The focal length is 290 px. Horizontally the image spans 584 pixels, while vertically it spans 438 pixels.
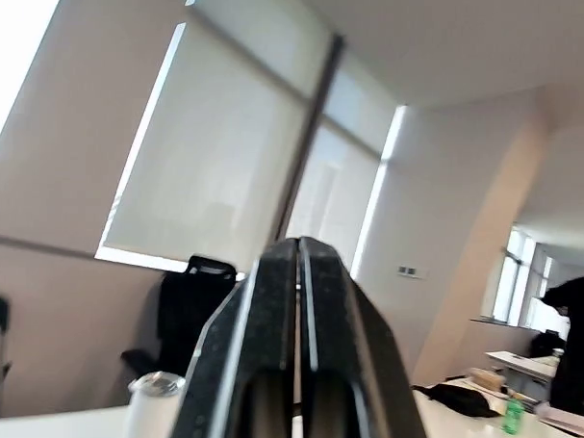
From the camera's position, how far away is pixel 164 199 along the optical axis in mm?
1624

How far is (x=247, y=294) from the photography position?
0.064m

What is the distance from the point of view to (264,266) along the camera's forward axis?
0.071m

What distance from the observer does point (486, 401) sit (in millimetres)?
1187

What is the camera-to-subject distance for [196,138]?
1704 millimetres

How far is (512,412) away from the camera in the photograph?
1074 millimetres

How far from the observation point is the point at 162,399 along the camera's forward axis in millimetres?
505

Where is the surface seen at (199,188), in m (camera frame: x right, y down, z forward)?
(-0.549, -0.182, 1.742)

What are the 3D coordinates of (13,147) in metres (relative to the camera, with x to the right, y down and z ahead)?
(-1.101, -0.281, 1.161)

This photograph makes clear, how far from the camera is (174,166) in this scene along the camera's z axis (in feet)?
5.392

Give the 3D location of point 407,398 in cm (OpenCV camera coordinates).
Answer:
(2.1, 3.2, 5.1)

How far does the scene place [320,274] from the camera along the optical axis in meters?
0.068
